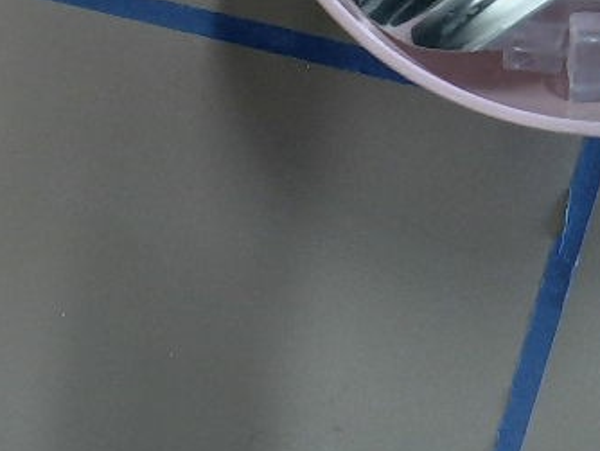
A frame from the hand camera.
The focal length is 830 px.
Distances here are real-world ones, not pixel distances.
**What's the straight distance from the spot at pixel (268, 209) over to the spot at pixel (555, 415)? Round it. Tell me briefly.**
I get 13cm.

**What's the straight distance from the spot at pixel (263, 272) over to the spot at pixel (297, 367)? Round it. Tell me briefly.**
I get 4cm.

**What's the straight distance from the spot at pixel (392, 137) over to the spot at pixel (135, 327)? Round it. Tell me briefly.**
I get 13cm.

